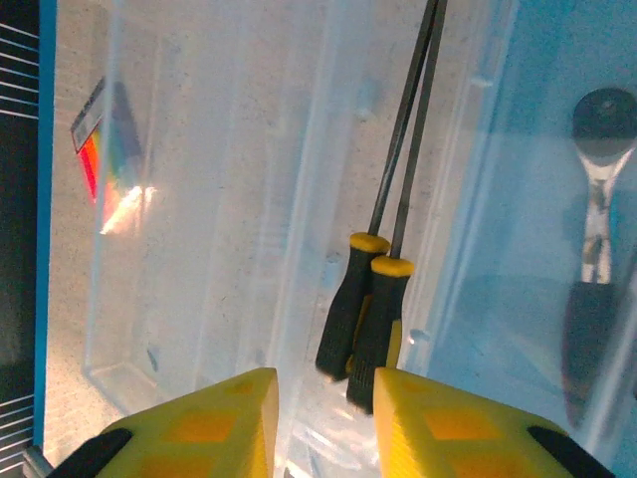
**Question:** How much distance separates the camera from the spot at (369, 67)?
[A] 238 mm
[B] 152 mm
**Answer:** A

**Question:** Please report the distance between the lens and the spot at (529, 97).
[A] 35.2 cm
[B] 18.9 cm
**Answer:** B

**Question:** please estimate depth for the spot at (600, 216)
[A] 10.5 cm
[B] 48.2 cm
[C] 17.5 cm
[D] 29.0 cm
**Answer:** C

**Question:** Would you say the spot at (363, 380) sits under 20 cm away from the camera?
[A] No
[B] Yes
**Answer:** B

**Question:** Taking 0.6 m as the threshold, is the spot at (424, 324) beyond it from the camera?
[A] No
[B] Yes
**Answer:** A

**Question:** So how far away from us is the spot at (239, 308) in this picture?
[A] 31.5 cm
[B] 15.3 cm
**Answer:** A

